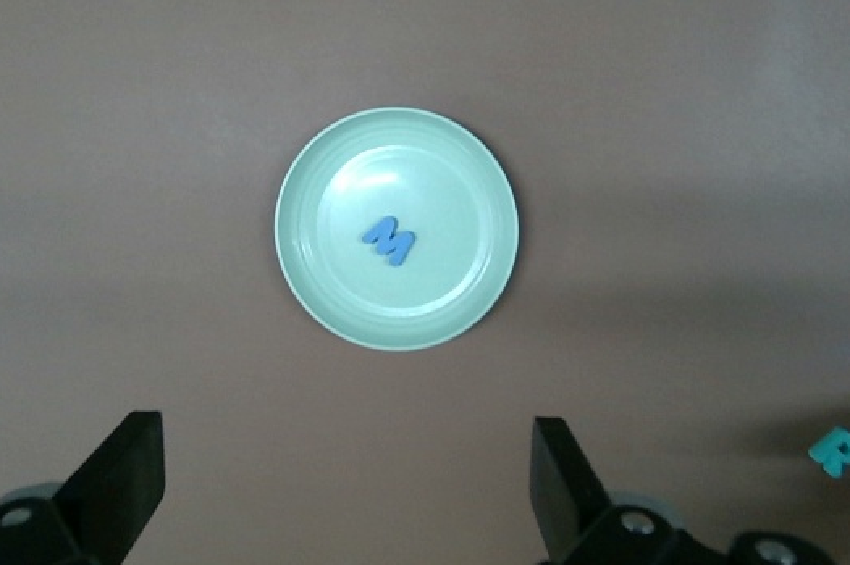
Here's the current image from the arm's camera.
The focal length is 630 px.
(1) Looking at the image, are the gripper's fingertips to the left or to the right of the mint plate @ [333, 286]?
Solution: right
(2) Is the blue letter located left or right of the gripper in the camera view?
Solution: right
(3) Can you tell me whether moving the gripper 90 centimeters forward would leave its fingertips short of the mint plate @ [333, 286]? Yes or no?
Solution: No.
